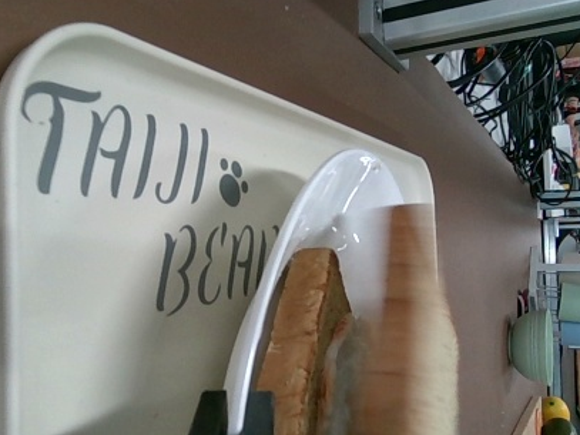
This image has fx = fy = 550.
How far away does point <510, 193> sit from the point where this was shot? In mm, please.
Point <510, 193> lies at roughly 1019 mm from the camera.

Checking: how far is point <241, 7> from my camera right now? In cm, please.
The camera sees point <241, 7> at a depth of 24.5 cm.

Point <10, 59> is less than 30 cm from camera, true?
Yes.

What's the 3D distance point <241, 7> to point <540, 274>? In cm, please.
Taking depth into account, point <241, 7> and point <540, 274> are 118.4 cm apart.

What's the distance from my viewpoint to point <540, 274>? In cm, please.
In camera coordinates, point <540, 274> has a depth of 125.1 cm.

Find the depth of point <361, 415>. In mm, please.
Measured from the camera, point <361, 415> is 175 mm away.

